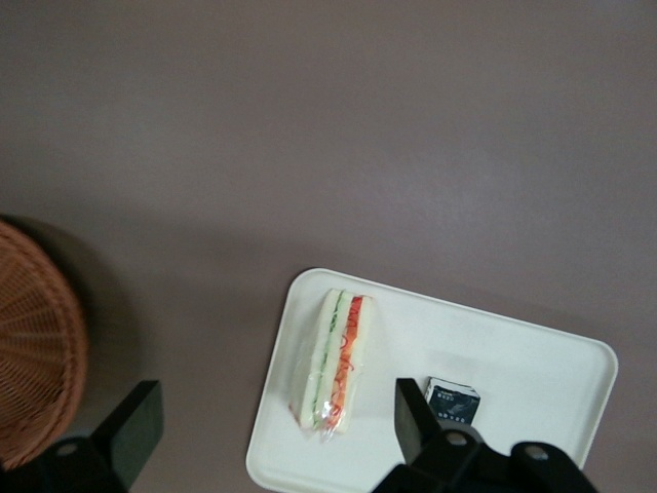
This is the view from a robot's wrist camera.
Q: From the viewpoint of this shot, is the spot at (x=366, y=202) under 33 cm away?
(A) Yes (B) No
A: (B)
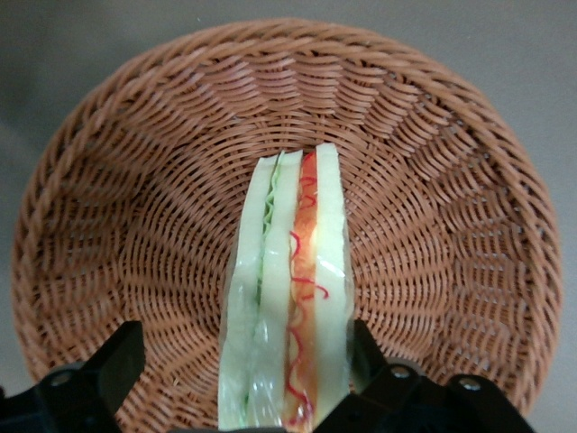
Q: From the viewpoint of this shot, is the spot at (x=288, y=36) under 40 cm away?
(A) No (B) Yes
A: (B)
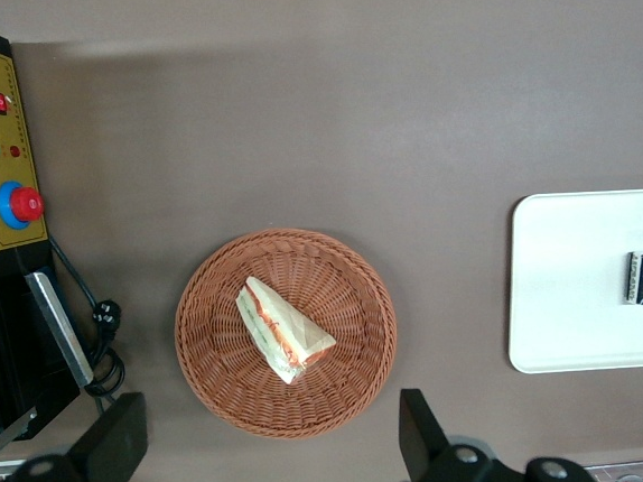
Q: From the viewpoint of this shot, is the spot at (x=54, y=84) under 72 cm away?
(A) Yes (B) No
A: (A)
